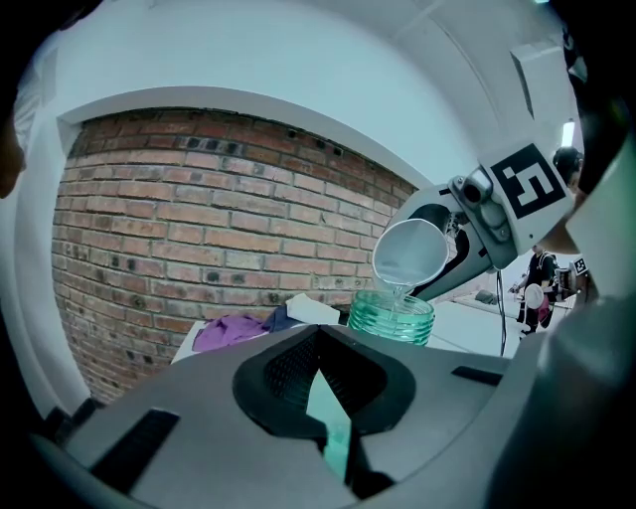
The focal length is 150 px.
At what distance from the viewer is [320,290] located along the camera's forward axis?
0.54 meters

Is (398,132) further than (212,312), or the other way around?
(398,132)

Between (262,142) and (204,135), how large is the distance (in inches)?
7.93

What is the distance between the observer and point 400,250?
5.34 inches

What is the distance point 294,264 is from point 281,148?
1.336 feet

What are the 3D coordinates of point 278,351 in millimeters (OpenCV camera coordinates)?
(-20, 51, 70)

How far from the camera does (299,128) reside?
46.9cm

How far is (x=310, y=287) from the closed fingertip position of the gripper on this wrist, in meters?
0.42

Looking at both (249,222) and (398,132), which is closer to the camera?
(249,222)

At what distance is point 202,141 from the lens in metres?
0.34

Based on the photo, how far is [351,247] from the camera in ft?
1.92

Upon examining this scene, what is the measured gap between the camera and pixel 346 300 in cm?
59.2

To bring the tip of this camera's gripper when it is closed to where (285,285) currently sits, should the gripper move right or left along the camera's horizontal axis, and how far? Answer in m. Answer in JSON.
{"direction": "left", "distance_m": 0.114}

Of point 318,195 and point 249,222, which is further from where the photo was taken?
point 318,195

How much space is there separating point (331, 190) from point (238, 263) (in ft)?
1.35

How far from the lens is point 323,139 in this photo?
1.674 feet

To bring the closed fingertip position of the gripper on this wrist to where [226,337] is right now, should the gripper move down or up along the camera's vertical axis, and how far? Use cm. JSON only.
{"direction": "down", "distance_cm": 16.0}

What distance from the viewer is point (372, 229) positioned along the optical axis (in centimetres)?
62.6

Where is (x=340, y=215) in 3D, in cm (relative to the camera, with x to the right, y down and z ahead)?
(8.6, -14.6, 55.8)

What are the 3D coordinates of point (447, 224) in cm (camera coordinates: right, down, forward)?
(15.8, -3.6, 14.8)

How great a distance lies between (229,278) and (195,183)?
31.2 cm

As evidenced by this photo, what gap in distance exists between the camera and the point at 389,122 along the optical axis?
0.47 m

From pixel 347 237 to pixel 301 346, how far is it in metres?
0.52

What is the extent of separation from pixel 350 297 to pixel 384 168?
2.063 ft

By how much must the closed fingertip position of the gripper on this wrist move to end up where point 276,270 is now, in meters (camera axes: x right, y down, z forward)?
(-0.140, 0.003, 0.363)
